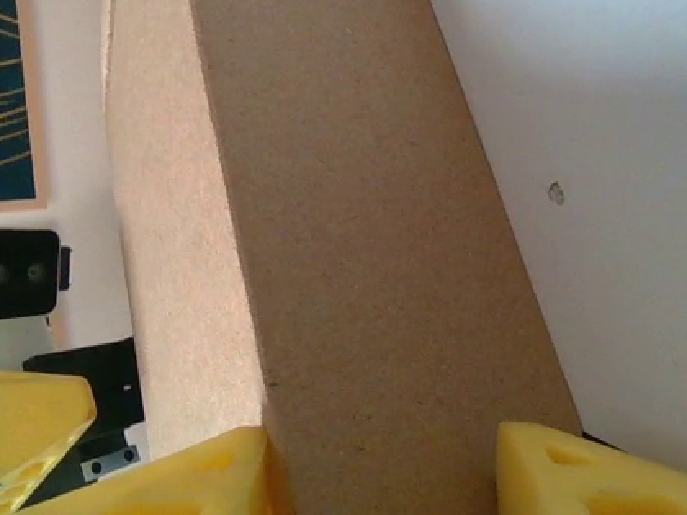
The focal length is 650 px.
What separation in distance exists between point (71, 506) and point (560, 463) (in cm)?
5.5

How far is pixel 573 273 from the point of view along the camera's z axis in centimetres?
10.6

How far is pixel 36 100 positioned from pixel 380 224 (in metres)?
0.73

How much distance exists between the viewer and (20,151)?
728 mm

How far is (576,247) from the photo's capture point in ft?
0.34

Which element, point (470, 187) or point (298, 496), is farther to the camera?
point (470, 187)

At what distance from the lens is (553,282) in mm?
110

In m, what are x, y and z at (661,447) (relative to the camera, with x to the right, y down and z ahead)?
(0.047, 0.028, 0.093)

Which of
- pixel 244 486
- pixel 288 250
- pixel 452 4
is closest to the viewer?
pixel 244 486

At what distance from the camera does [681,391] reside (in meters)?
0.09

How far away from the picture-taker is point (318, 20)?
116mm

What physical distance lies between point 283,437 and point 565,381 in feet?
0.16

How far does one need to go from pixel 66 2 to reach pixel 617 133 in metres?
0.77

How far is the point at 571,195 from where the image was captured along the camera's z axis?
103 mm

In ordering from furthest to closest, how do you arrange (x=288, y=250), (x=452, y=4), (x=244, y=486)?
1. (x=452, y=4)
2. (x=288, y=250)
3. (x=244, y=486)

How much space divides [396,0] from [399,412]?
81mm

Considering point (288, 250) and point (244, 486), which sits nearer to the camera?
point (244, 486)

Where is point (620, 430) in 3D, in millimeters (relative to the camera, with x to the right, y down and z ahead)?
(44, 27, 100)

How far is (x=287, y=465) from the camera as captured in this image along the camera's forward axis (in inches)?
3.34

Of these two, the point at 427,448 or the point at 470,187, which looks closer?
the point at 427,448

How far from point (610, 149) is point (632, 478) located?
47mm

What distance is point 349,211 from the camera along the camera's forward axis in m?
0.10

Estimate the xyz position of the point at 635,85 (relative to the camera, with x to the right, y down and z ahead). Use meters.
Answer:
(0.041, -0.024, 0.088)
